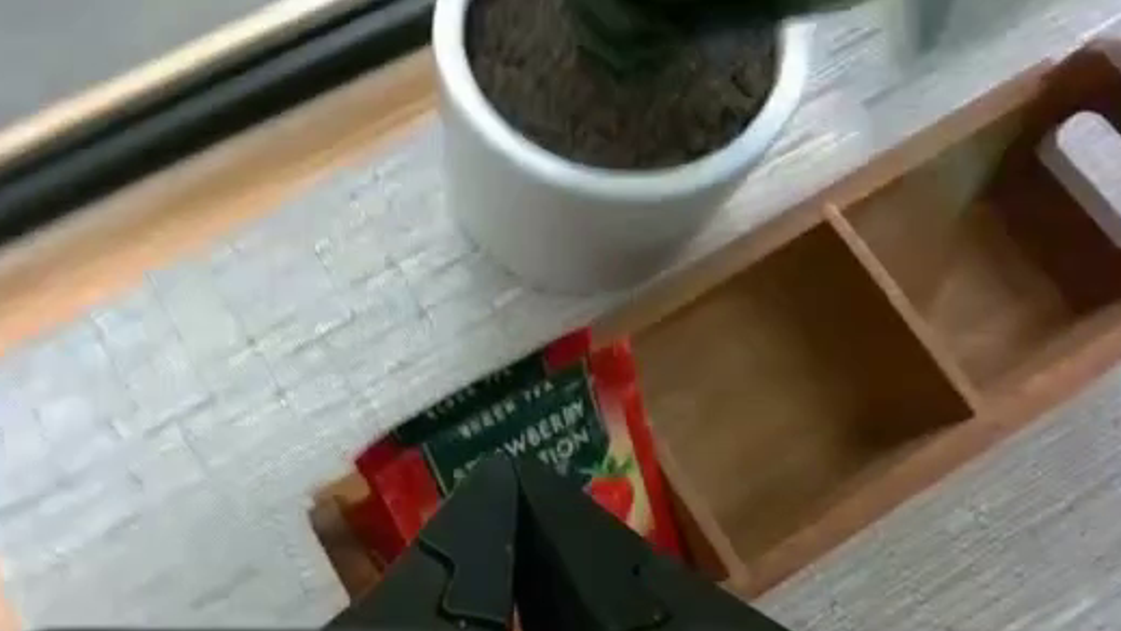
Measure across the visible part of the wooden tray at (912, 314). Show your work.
Actual size ≈ 7.8 cm
Opposite edges: (847, 180), (1000, 439)
Apparent size = sqrt((1000 - 847)^2 + (439 - 180)^2) = 301 px
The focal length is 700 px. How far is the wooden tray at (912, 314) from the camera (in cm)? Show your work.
Distance from the camera = focal length * actual size / apparent size = 700 * 7.8 / 301 = 18.1 cm
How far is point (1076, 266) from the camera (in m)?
0.214
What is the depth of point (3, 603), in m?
0.223
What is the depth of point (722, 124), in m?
0.174
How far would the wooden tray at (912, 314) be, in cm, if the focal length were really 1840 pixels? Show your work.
Distance from the camera = focal length * actual size / apparent size = 1840 * 7.8 / 301 = 47.7 cm
